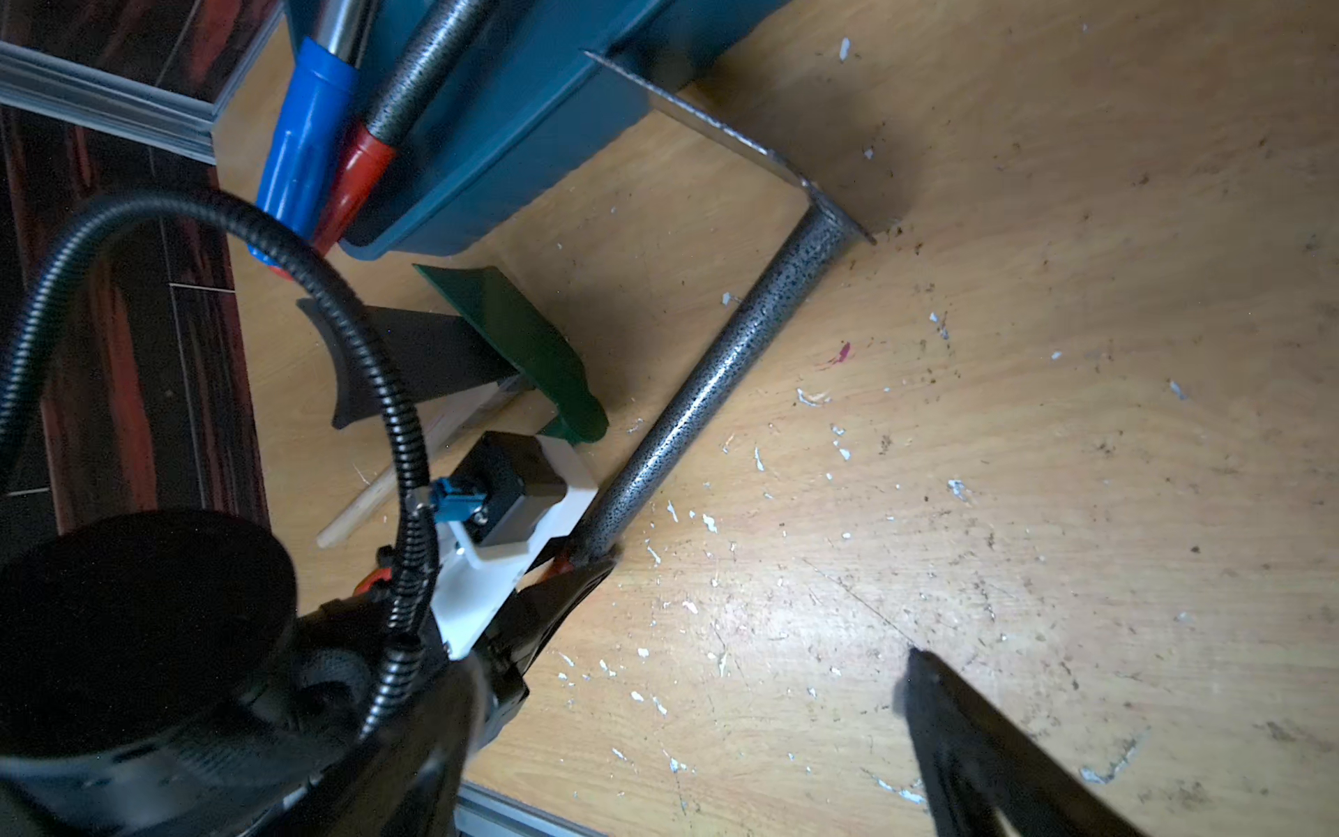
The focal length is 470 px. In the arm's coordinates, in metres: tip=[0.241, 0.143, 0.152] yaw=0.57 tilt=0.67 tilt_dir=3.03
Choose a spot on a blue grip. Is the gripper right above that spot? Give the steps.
Blue grip: at (314, 117)
Where the gripper would land: (845, 515)
Error right in the image ≈ -0.245 m
Error up in the image ≈ 0.183 m
Image right, in the arm's axes = (cos(yaw), sin(yaw)) = (cos(0.57), sin(0.57)) = (0.842, 0.540)
Image up, in the arm's axes = (-sin(yaw), cos(yaw)) = (-0.540, 0.842)
Move = error right × image right + error up × image up = -0.245 × (0.842, 0.540) + 0.183 × (-0.540, 0.842) = (-0.305, 0.022) m
Goal = tip + move = (0.241, 0.143) + (-0.305, 0.022) = (-0.064, 0.165) m
Length of the move = √((-0.305)² + 0.022²) = 0.306 m
Lined up (within 0.02 m)? 0.306 ≥ 0.02, so no
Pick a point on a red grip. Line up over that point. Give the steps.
Red grip: at (369, 155)
Where the gripper would land: (845, 515)
Error right in the image ≈ -0.249 m
Error up in the image ≈ 0.177 m
Image right, in the arm's axes = (cos(yaw), sin(yaw)) = (cos(0.57), sin(0.57)) = (0.842, 0.540)
Image up, in the arm's axes = (-sin(yaw), cos(yaw)) = (-0.540, 0.842)
Move = error right × image right + error up × image up = -0.249 × (0.842, 0.540) + 0.177 × (-0.540, 0.842) = (-0.305, 0.015) m
Goal = tip + move = (0.241, 0.143) + (-0.305, 0.015) = (-0.064, 0.158) m
Length of the move = √((-0.305)² + 0.015²) = 0.305 m
Lined up to begin with (within 0.02 m)? 0.305 ≥ 0.02, so no
